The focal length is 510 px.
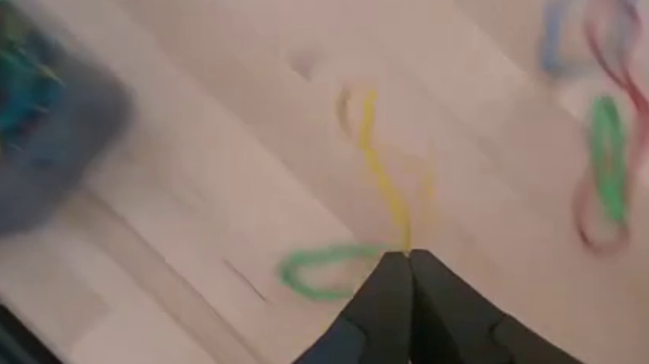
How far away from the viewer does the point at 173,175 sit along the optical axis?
31.7 centimetres

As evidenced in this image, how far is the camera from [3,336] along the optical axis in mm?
322

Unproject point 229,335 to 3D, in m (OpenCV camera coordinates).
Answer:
(-0.058, 0.094, 0.309)

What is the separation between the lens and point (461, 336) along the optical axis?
6.9cm

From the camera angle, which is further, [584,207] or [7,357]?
[7,357]

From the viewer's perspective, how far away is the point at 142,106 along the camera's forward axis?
0.32 metres

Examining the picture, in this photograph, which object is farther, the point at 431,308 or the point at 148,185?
the point at 148,185

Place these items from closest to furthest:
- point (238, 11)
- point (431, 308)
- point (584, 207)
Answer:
point (431, 308), point (584, 207), point (238, 11)

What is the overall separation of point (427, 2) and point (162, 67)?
16.6cm

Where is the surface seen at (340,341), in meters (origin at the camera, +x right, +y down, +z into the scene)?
(0.002, 0.022, 0.068)

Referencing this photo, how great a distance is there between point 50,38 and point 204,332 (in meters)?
0.21

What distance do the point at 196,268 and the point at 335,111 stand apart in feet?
0.42

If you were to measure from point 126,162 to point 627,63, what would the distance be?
30.8 cm

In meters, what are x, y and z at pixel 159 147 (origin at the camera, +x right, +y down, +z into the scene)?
(-0.101, -0.021, 0.318)

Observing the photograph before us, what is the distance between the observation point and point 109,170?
321 millimetres

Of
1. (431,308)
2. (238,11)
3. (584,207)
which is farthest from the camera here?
(238,11)

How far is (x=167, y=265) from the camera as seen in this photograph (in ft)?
1.03

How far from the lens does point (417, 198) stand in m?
0.30

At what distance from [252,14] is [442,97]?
12.6 cm

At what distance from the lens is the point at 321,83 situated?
31.0 cm

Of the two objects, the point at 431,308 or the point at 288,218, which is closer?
the point at 431,308

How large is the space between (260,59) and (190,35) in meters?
0.05

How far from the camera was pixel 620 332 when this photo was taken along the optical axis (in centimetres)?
28.5
